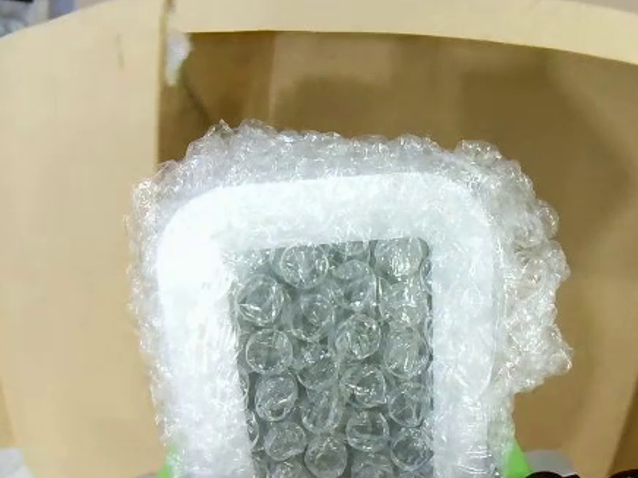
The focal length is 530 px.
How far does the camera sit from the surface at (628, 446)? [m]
0.21 metres
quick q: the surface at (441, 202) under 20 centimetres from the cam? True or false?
true
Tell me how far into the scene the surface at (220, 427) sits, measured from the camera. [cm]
10 centimetres
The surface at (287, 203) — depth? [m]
0.10 metres
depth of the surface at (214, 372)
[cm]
10 centimetres
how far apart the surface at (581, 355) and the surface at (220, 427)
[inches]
7 inches
